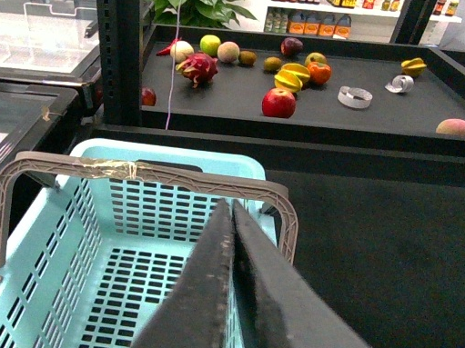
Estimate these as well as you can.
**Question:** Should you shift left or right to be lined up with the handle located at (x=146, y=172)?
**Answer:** Left

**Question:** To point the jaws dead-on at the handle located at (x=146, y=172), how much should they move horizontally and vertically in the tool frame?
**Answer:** Left by 51 millimeters, down by 127 millimeters

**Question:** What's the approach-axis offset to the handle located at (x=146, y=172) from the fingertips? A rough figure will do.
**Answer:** Roughly 200 millimeters

